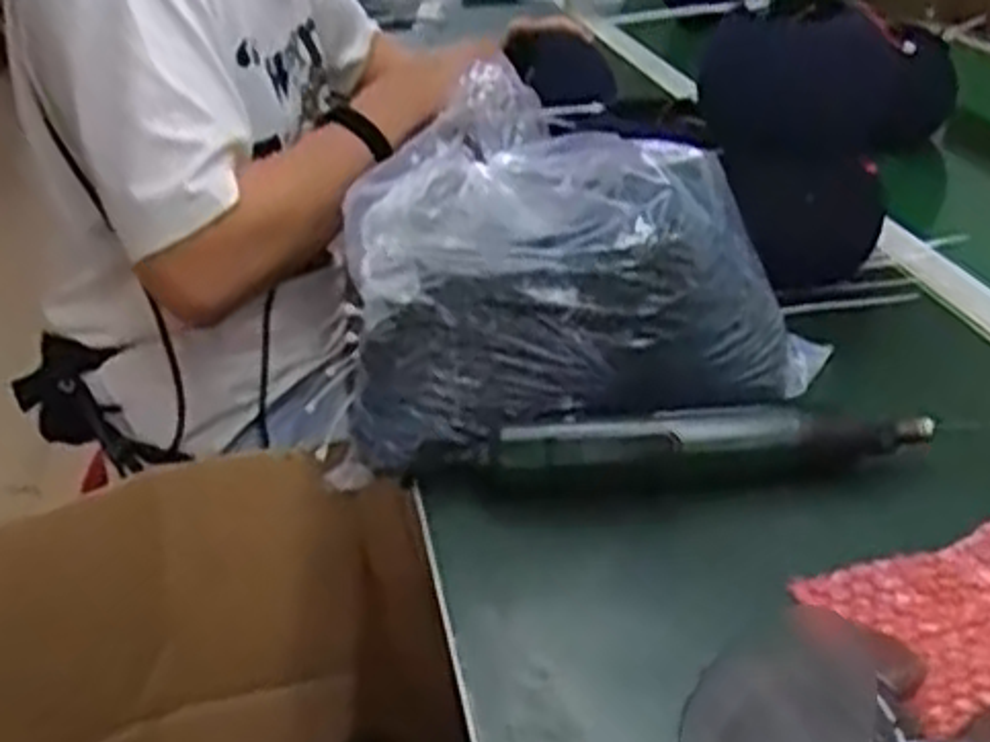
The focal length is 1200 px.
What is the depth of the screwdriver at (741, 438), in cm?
64.5
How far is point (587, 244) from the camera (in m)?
0.648
